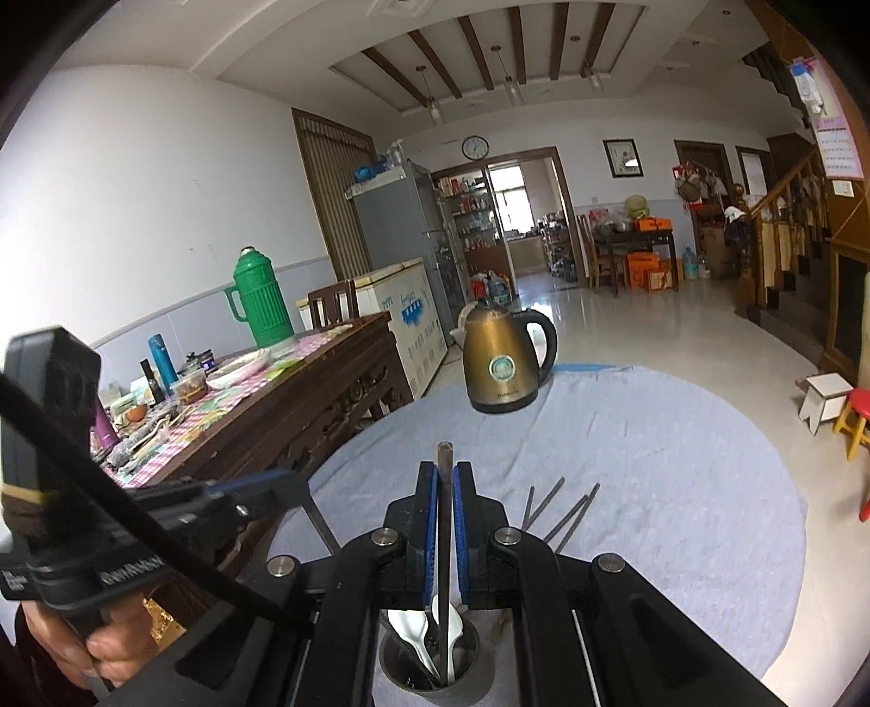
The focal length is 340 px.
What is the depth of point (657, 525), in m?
0.327
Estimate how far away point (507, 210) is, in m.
4.346
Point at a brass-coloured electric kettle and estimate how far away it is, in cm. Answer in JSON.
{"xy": [503, 374], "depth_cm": 65.0}
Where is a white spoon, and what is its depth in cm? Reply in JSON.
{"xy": [412, 624], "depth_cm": 20.8}
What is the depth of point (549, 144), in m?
3.408
